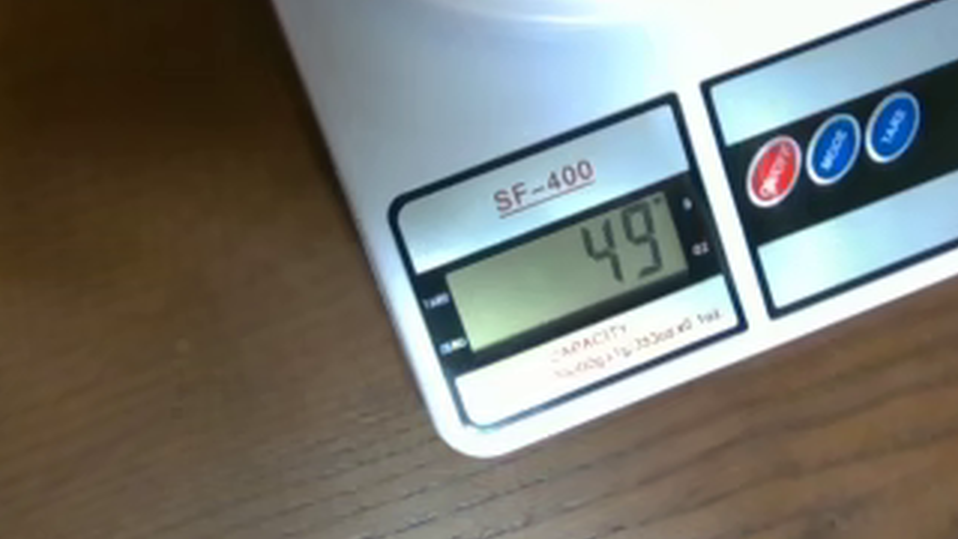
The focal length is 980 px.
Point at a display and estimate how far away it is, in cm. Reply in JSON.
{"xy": [612, 256], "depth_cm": 21.3}
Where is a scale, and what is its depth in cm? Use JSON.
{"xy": [678, 124], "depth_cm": 21.0}
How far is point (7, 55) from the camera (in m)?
0.223
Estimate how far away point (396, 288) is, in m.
0.209
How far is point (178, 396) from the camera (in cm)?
22.7
